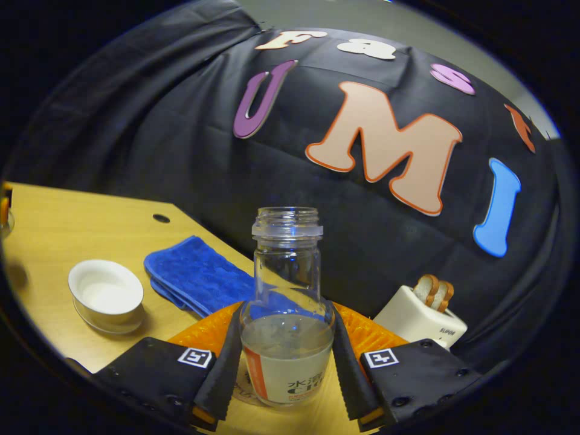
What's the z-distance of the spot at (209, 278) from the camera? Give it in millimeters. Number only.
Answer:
309
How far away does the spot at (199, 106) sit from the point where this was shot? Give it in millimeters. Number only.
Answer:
578
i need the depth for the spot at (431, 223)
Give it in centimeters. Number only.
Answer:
35.9
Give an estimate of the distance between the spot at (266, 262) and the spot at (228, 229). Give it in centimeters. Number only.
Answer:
51.2
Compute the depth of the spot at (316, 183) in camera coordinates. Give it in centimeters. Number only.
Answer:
45.5
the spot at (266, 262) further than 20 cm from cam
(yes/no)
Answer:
No.
